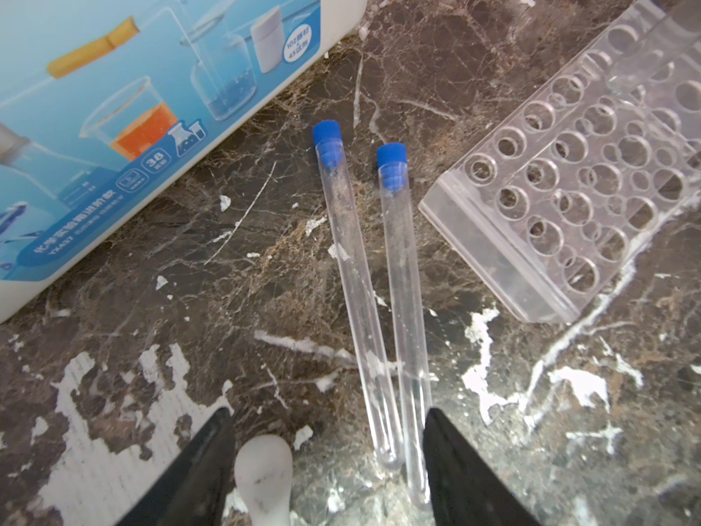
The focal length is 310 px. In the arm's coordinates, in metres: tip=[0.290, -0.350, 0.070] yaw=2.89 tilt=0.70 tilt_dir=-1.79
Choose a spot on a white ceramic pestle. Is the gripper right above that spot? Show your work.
White ceramic pestle: pixel (264, 471)
Where the gripper would land: (327, 389)
Gap right in the image ≈ -0.027 m
Gap up in the image ≈ -0.025 m
Image right, in the arm's axes = (cos(yaw), sin(yaw)) = (cos(2.89), sin(2.89)) = (-0.969, 0.249)
Image up, in the arm's axes = (-sin(yaw), cos(yaw)) = (-0.249, -0.969)
Move = gap right * image right + gap up * image up = -0.027 * (-0.969, 0.249) + (-0.025) * (-0.249, -0.969) = (0.032, 0.018) m
New position = tip + move = (0.290, -0.350) + (0.032, 0.018) = (0.322, -0.332) m
Length of the move = sqrt(0.032^2 + 0.018^2) = 0.037 m
Lined up (within 0.02 m)? 0.037 >= 0.02, so no
